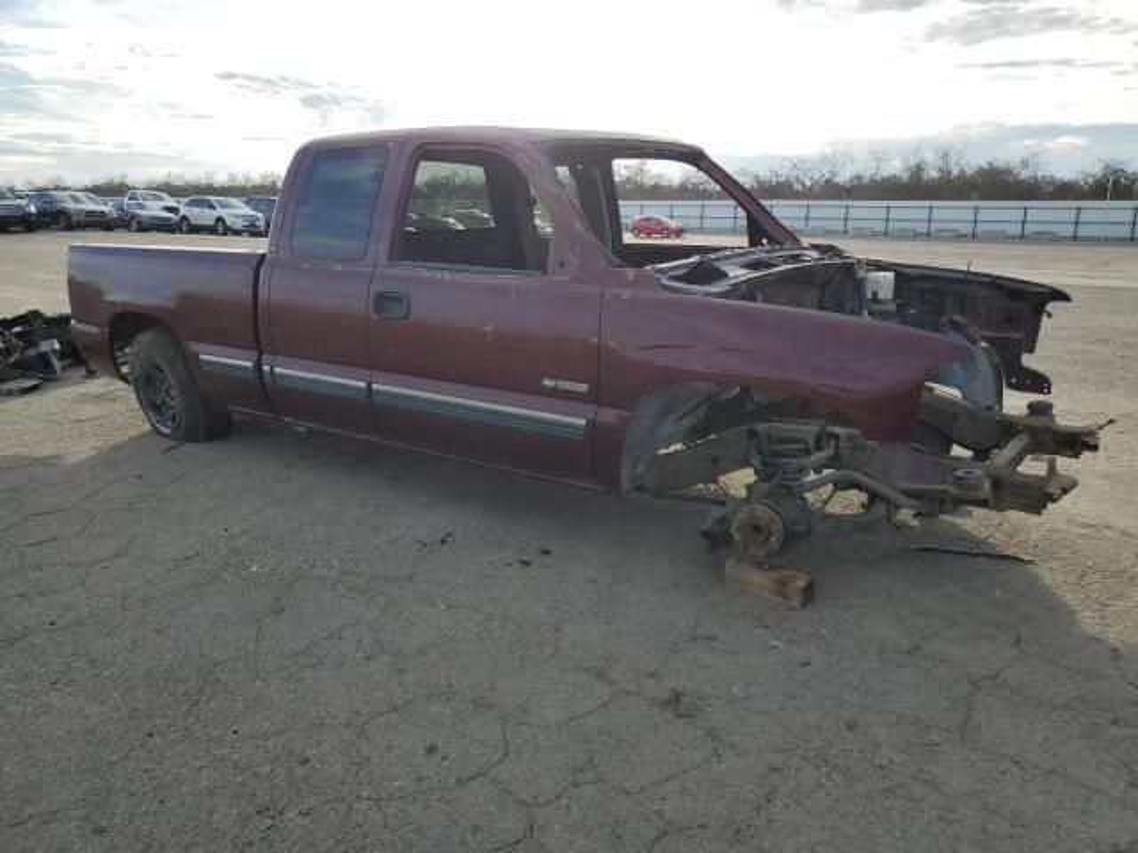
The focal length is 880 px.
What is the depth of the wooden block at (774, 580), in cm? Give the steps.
Endpoints: (724, 568), (813, 594)
True size: about 38.2 cm
Size in the image = sqrt((813 - 724)^2 + (594 - 568)^2) = 93 px
Depth = focal length * true size / size in the image = 880 * 38.2 / 93 = 361.5 cm
